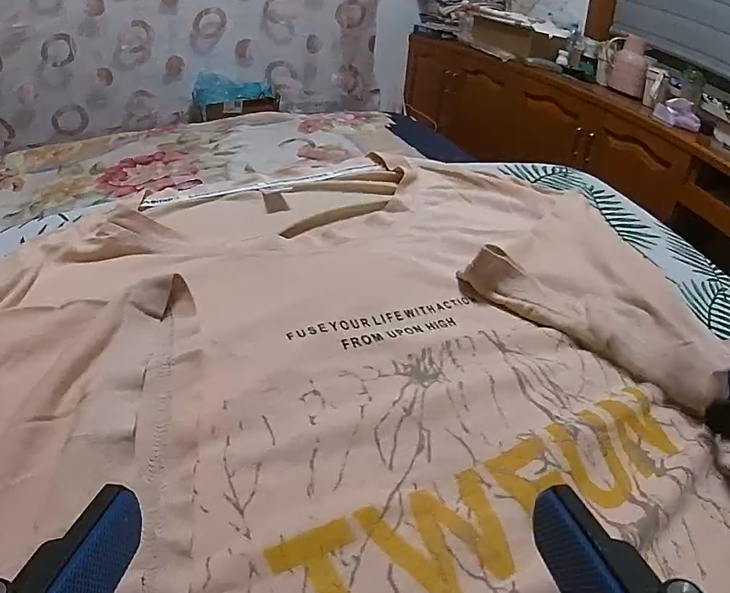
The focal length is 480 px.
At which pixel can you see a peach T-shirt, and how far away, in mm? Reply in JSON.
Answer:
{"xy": [348, 396], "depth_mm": 187}

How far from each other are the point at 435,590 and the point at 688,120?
1.559 m

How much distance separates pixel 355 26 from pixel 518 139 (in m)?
0.866

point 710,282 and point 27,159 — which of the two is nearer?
point 710,282

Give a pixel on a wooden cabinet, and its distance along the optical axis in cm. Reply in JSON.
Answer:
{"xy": [583, 122], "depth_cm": 136.8}

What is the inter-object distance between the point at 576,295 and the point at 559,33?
1.772 metres

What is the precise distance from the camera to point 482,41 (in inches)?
65.84

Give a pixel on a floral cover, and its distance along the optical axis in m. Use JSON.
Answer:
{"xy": [160, 169], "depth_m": 1.002}

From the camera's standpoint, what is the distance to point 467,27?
1.712 m

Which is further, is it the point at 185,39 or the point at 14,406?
the point at 185,39

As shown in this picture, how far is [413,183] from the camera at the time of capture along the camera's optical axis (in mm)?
352

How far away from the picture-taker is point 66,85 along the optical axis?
1491 millimetres

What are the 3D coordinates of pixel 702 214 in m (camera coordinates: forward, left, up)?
(1.063, -0.905, 0.250)

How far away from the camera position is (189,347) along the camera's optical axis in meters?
0.196

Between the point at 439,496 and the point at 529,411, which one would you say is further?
the point at 529,411

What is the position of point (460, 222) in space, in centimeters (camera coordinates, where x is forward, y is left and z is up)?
(31.7, -6.4, 5.0)

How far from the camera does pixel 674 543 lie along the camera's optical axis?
140 mm

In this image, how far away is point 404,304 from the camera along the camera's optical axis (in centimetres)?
23.7

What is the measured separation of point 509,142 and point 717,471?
1.685m

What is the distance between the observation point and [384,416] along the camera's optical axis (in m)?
0.178
